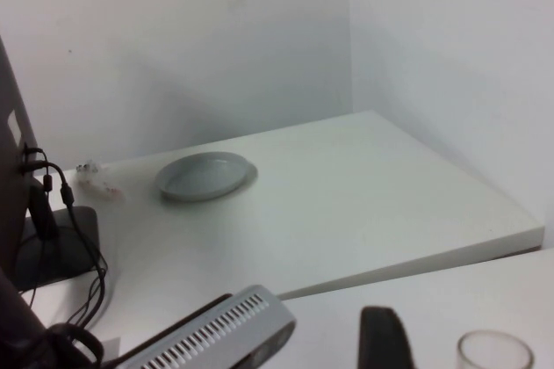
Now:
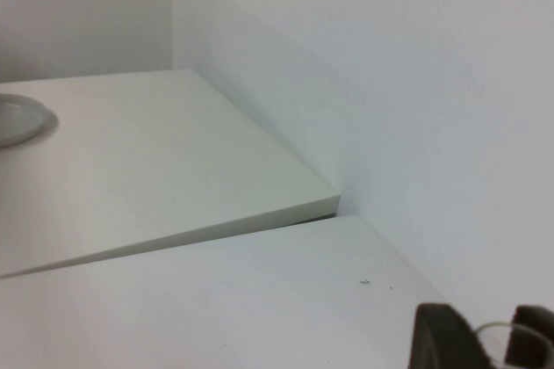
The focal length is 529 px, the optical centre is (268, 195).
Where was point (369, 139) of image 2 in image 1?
out of view
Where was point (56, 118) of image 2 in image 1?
[255, 169]
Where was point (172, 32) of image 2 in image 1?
[351, 78]
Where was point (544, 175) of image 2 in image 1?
out of view
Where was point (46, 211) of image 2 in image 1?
[253, 252]
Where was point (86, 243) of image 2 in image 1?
[289, 280]
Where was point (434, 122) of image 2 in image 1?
out of view
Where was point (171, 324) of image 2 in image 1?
hidden
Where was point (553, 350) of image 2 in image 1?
on the gripper
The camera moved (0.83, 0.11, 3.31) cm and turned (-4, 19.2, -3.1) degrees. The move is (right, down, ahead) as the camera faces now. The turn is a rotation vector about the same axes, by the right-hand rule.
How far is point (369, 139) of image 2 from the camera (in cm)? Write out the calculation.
Same point in image 1: out of view, so can't triangulate
Estimated depth ≈ 65.5 cm
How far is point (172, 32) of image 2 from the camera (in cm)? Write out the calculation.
Same point in image 1: (351, 78)
Lens distortion: small
Corrected for the turn = (351, 78) rotated by (4, -19.2, 3.1) degrees = (179, 38)
Parallax in x = 179 - 172 = 7 px, too small to triangulate
Estimated depth ≈ 115.7 cm
